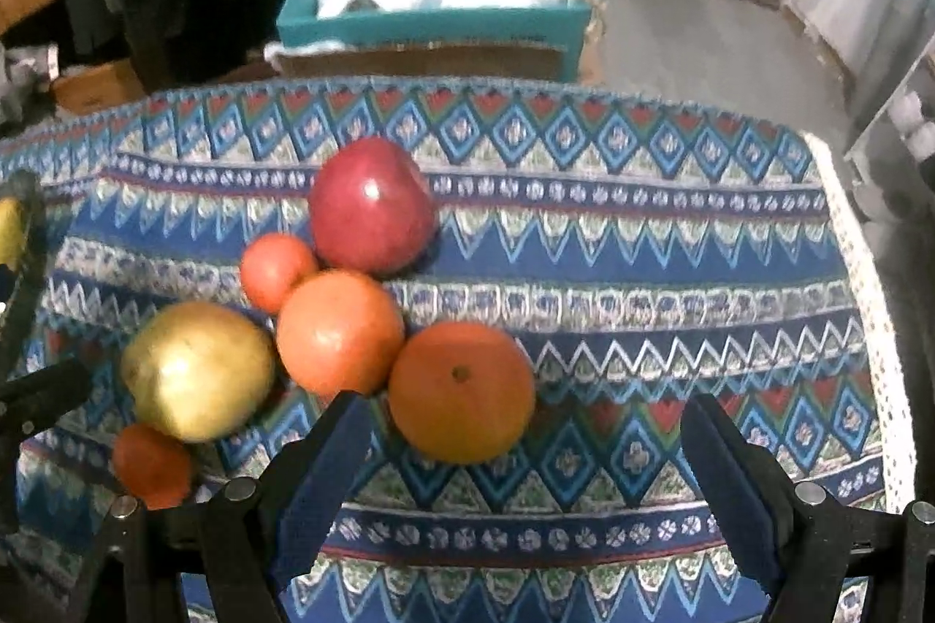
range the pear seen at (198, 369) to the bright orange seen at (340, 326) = 0.070m
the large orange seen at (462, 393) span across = 0.063m
